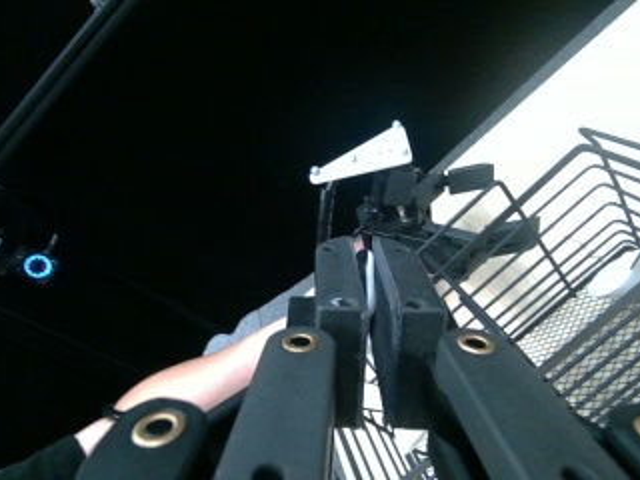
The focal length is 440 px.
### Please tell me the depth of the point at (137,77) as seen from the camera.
roughly 35.6 in

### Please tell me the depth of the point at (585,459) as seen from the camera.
roughly 1.8 in

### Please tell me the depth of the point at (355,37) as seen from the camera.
roughly 38.9 in

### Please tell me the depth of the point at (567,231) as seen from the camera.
roughly 14.0 in

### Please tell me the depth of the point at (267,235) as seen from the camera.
roughly 49.7 in

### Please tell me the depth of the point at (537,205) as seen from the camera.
roughly 15.4 in

